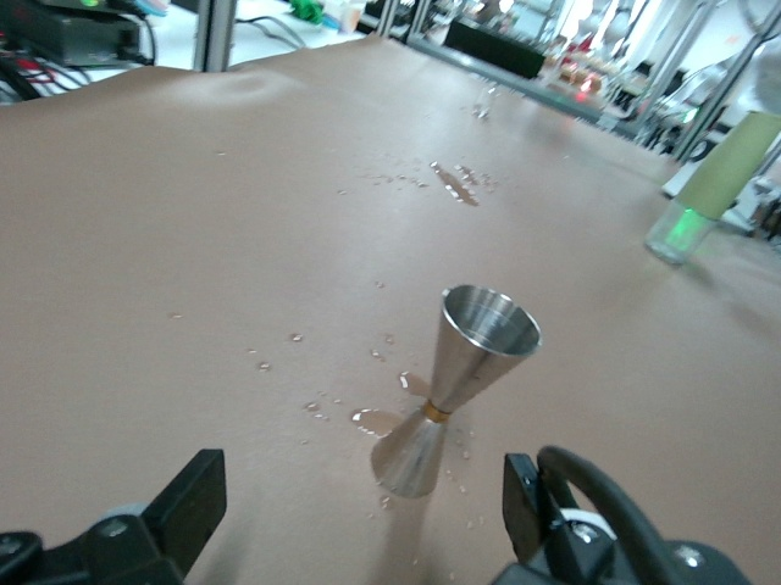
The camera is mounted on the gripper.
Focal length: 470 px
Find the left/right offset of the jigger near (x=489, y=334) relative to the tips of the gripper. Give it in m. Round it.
Right by 0.06 m

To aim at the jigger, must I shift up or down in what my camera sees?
Up

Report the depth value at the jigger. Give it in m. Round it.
Roughly 0.23 m

